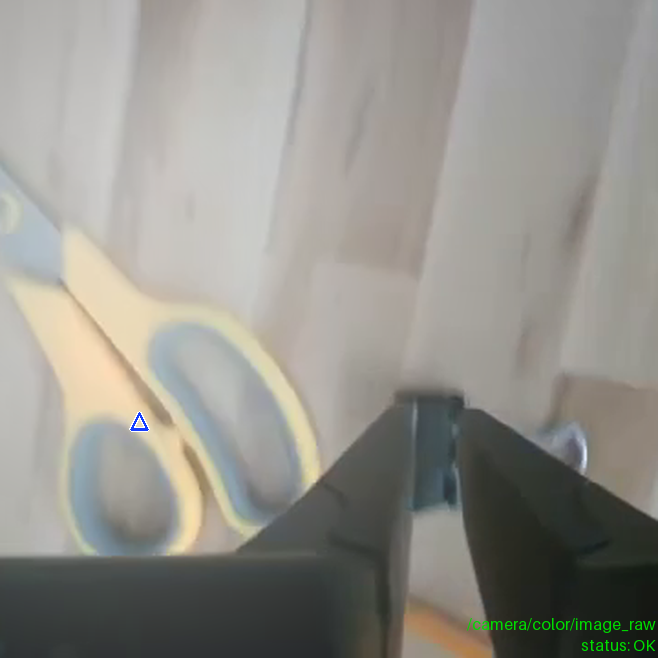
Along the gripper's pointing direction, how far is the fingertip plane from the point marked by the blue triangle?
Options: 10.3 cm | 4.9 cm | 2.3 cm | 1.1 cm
4.9 cm

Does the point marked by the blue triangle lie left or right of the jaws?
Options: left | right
left

